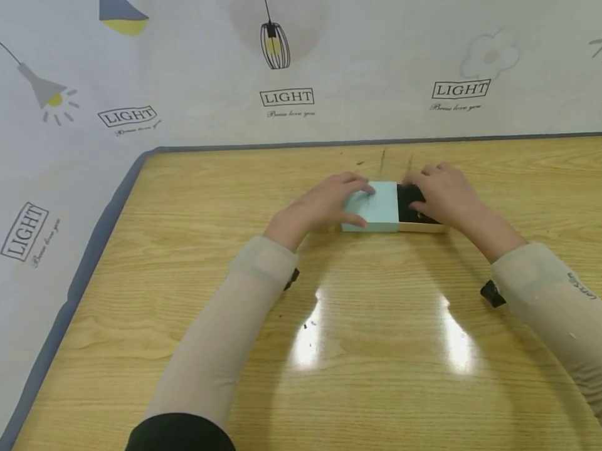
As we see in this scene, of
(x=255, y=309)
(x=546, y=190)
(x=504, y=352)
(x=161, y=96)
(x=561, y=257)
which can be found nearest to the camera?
(x=255, y=309)

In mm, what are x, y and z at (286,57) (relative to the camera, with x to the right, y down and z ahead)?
(-22, -289, 492)

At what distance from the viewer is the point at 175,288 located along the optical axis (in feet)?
1.686

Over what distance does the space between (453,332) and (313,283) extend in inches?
8.25

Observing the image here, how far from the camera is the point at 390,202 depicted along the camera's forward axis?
49.9cm

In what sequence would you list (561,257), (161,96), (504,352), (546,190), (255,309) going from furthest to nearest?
(161,96), (546,190), (561,257), (504,352), (255,309)

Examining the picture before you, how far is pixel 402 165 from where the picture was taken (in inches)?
22.95

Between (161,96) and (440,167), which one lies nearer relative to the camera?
(440,167)

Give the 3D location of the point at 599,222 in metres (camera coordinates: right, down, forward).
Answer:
(0.468, -0.005, 0.455)

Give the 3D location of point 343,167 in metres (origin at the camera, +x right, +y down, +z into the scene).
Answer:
(0.082, -0.123, 0.598)

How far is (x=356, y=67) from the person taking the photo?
19.47 inches

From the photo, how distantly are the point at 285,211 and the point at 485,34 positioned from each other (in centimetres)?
40.5

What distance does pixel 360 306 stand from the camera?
0.449m

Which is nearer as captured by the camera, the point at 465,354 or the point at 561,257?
the point at 465,354

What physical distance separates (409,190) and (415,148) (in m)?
0.144

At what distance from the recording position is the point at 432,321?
0.422 meters

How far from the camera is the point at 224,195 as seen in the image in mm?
607

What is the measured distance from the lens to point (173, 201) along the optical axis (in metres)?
0.615

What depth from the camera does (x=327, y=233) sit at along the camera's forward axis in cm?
52.6

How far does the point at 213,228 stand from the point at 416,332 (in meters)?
0.380

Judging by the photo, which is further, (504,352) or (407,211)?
(407,211)

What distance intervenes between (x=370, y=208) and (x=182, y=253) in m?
0.325

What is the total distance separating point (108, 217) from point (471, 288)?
0.632 meters
